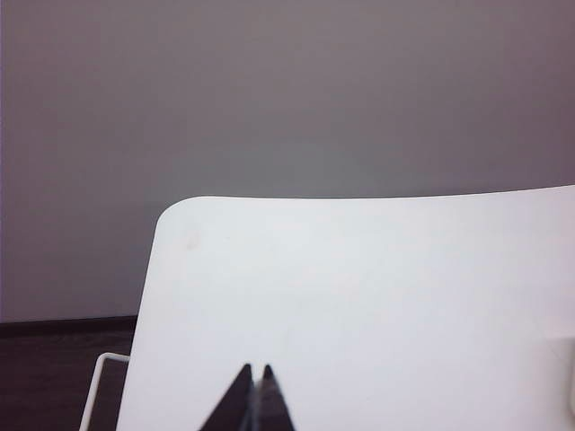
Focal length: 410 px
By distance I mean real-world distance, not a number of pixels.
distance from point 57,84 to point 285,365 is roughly 661 mm
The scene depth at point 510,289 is 382 mm.
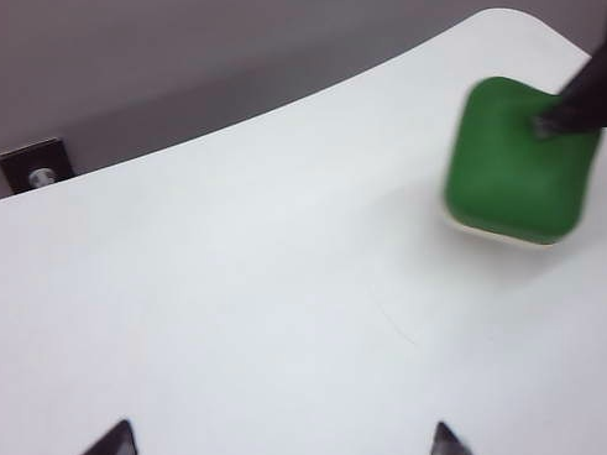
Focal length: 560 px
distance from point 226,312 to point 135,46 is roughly 532 mm
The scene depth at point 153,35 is 774 mm.
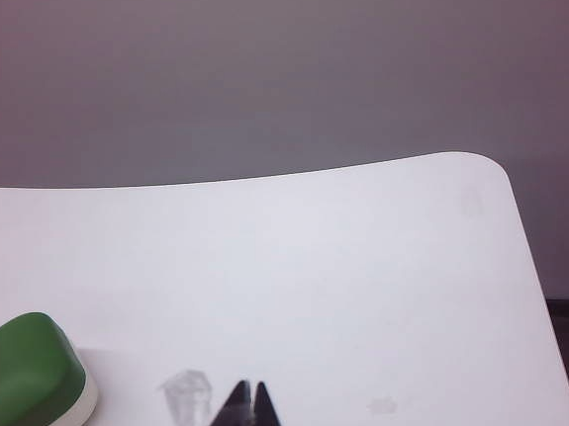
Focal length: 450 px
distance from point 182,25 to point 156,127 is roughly 224 mm
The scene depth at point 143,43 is 782 mm.
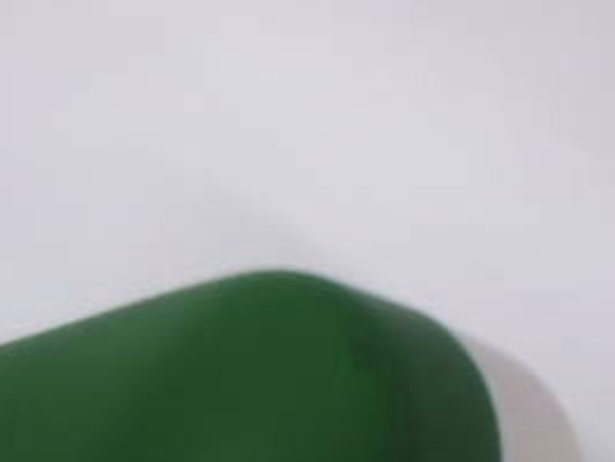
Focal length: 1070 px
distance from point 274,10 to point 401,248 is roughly 60 mm
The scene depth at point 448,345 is 197 mm.
